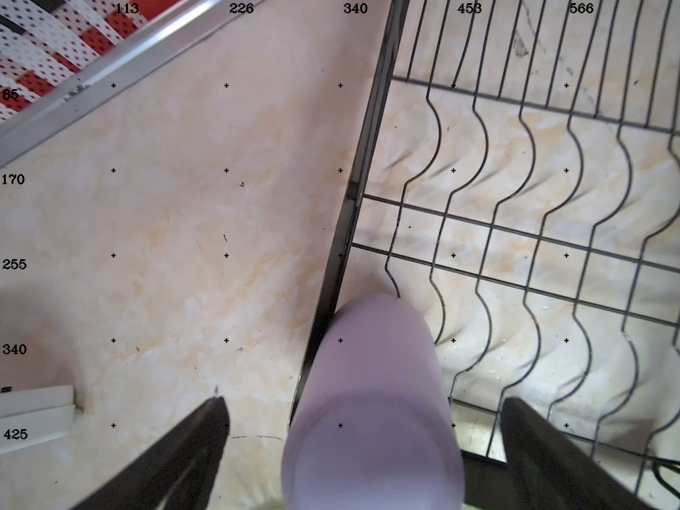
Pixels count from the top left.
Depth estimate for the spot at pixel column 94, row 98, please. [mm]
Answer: 313 mm
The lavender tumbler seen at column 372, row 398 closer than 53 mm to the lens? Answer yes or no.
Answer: no
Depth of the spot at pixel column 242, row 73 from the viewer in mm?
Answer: 269 mm
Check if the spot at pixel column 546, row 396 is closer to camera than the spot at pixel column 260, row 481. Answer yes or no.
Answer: yes
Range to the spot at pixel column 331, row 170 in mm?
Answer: 253 mm
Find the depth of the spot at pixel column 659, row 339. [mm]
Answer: 199 mm
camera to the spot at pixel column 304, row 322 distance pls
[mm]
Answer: 258 mm
